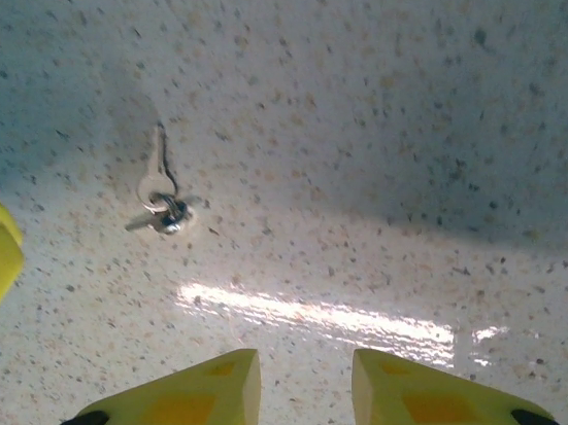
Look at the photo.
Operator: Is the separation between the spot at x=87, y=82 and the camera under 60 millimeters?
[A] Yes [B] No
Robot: B
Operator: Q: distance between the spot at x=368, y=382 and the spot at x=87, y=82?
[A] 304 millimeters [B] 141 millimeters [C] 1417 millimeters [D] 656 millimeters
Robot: B
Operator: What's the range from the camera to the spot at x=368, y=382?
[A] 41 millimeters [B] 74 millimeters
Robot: B
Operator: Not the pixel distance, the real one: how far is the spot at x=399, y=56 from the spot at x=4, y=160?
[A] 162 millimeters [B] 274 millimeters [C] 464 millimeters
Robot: A
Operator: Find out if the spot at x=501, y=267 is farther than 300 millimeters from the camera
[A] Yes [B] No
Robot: B
